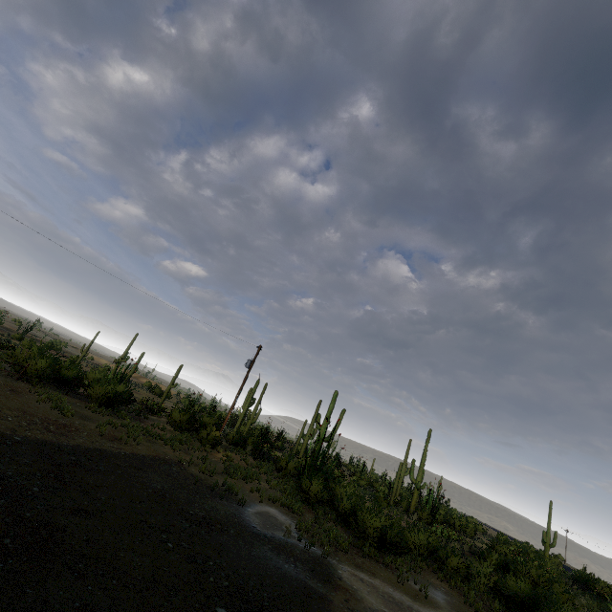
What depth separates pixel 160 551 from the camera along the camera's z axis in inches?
247

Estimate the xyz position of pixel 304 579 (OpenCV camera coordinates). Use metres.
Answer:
(-0.04, 7.21, 8.09)

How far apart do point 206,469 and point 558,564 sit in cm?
6170

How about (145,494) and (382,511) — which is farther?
(382,511)

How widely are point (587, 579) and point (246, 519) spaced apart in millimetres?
42309

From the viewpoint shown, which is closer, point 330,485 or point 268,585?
point 268,585

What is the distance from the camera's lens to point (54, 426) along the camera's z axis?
38.1 ft

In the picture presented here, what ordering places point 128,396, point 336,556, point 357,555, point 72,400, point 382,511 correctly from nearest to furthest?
point 336,556
point 357,555
point 382,511
point 72,400
point 128,396

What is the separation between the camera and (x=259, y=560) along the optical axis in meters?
7.95

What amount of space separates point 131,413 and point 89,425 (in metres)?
8.20

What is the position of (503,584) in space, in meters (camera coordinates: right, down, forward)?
(9.61, 13.57, 14.90)

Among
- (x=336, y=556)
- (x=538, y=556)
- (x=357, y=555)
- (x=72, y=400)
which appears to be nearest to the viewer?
(x=336, y=556)

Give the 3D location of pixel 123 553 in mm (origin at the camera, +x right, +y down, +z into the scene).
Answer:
(-3372, 4576, 5664)

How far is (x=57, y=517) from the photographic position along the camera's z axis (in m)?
5.79

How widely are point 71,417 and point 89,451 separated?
468cm

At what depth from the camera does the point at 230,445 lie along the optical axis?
25.2 m

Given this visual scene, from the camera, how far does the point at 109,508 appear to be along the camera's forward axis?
7.07 meters

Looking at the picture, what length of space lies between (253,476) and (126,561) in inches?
541

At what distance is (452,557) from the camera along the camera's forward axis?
1598 centimetres

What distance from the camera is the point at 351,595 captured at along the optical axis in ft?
27.7

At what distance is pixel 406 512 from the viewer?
37.2 metres

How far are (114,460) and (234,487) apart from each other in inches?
196

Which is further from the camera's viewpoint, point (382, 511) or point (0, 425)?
point (382, 511)
